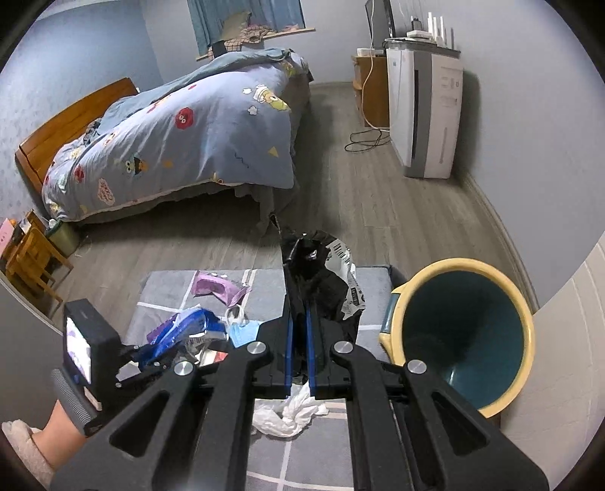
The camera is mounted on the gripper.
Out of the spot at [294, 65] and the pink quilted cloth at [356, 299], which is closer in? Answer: No pink quilted cloth in this image
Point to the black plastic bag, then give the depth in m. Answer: [324, 286], 0.12 m
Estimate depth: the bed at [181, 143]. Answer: ~0.65 m
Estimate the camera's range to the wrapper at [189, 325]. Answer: ~0.28 m
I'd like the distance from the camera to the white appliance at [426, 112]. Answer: ~0.68 m
